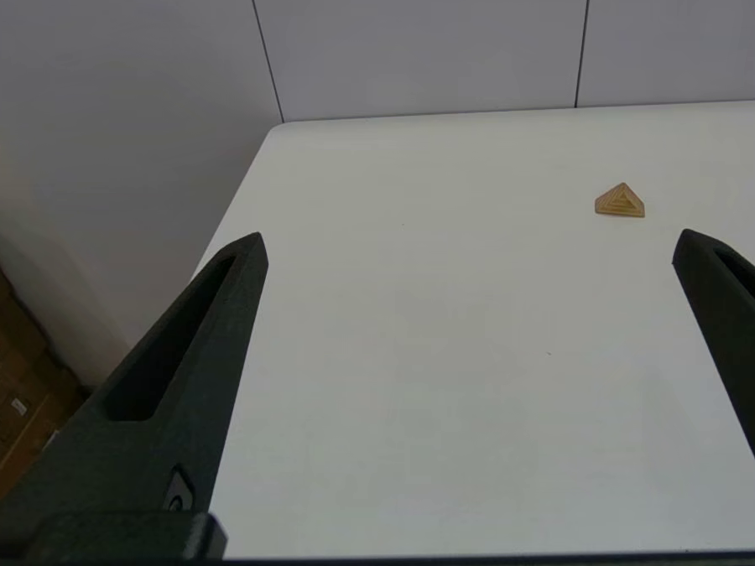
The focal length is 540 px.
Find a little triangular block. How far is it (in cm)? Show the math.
Pixel: (619, 202)
Edge pixels: (599, 197), (642, 201)
Apparent size = √((642 - 599)² + (201 - 197)²) = 43 px
Real size ≈ 4.2 cm
Depth = focal length × real size / apparent size = 540 × 4.2 / 43 = 52.7 cm
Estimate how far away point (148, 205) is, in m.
0.841
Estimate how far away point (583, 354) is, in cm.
41.0
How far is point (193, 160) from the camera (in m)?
0.779
